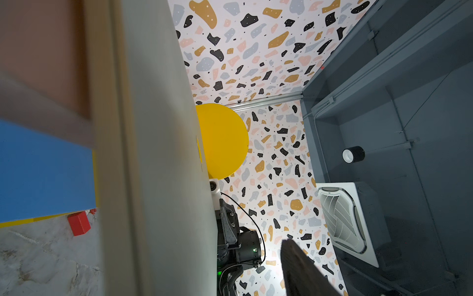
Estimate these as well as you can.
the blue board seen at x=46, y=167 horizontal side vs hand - Left
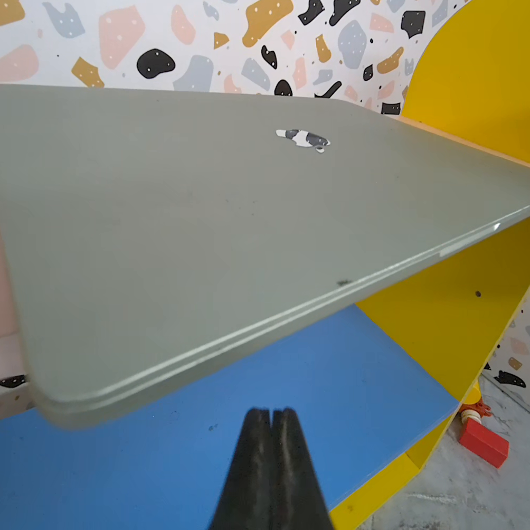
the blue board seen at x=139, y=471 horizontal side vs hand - Left
